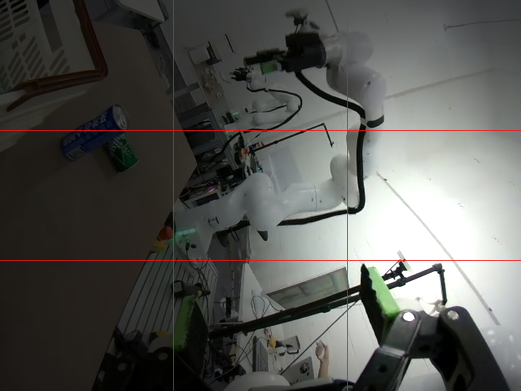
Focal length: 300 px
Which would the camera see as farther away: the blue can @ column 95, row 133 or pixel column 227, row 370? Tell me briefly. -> It's pixel column 227, row 370.
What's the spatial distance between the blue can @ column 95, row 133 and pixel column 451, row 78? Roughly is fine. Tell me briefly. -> My estimate is 5.31 metres.
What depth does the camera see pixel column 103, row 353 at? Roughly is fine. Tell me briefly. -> Around 0.38 metres.
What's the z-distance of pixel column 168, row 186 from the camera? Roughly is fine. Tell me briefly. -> The depth is 0.84 metres.
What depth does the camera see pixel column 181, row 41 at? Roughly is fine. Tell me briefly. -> About 3.87 metres.
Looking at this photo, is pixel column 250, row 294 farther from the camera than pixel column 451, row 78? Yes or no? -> no
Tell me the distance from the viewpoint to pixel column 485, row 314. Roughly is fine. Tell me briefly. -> Maybe 2.12 metres.
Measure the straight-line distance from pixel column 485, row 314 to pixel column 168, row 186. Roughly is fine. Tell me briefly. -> My estimate is 3.00 metres.
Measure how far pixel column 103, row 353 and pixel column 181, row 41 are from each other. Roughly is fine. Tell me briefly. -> Approximately 4.47 metres.
